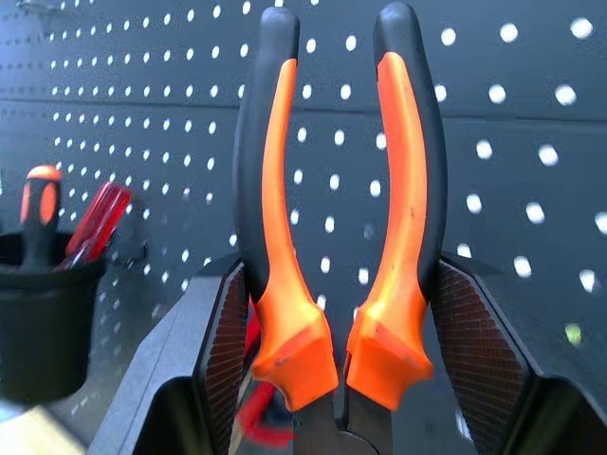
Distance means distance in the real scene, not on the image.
[request] Any idea how far the spot at <143, 282> is from the spot at <265, 194>?
[reply] 9.8 in
[request] Any idea how far the spot at <122, 21> is from the pliers @ <405, 227>?
[reply] 11.8 in
[request] Any idea how far the spot at <579, 281> is from the spot at <517, 213>?
[reply] 1.4 in
[request] Any idea how far the spot at <285, 317> is from the spot at <545, 39>?
[reply] 6.1 in
[request] Hey, which is nearer the camera, the spot at <517, 213> or the pliers @ <405, 227>?
[reply] The pliers @ <405, 227>
[request] distance camera the spot at <545, 39>
[reply] 5.9 in
[request] farther from camera: the spot at <285, 317> or the spot at <143, 282>?
[reply] The spot at <143, 282>
